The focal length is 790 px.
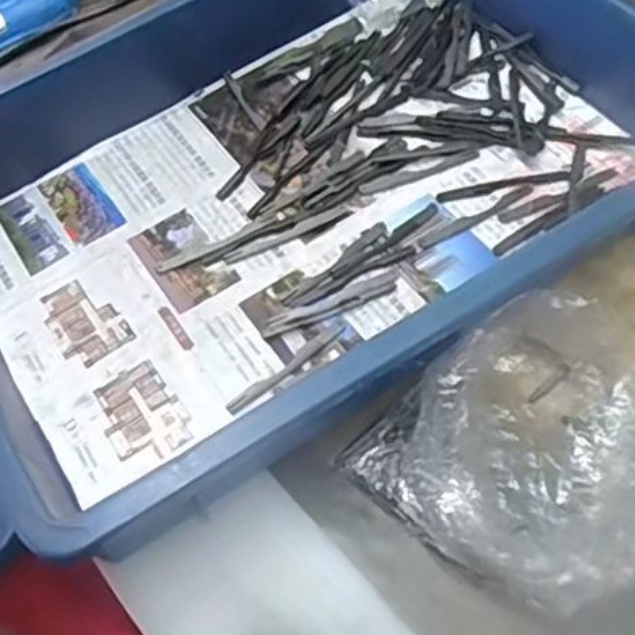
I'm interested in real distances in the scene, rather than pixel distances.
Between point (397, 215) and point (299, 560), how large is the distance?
0.21 metres

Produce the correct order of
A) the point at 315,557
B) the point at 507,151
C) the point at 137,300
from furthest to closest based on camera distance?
the point at 507,151 > the point at 137,300 > the point at 315,557

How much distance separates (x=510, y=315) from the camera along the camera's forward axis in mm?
394

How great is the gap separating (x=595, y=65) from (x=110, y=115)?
314 millimetres

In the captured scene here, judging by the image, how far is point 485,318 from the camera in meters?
0.39

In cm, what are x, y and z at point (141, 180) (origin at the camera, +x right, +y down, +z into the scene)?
(-11.6, -9.0, 50.3)

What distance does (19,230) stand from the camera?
48.8 centimetres

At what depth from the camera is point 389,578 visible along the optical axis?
37.9 cm

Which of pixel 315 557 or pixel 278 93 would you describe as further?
pixel 278 93

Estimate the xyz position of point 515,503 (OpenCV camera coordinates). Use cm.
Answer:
(9.5, 9.0, 39.9)

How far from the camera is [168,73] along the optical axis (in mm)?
515

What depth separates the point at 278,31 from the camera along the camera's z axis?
0.54 metres

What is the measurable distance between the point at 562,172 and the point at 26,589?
1.595 feet

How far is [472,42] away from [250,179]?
0.19 metres

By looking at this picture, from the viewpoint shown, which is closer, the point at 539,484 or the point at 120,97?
the point at 539,484

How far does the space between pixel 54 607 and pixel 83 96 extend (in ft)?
1.29

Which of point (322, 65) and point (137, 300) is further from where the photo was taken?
point (322, 65)

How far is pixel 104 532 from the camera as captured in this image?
309mm

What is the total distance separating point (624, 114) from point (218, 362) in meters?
0.30

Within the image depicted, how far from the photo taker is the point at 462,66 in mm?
531

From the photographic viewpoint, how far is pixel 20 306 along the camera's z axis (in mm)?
456

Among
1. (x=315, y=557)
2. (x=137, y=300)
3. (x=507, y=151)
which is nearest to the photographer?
(x=315, y=557)

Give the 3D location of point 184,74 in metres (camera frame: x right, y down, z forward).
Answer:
(-0.091, -0.165, 0.522)
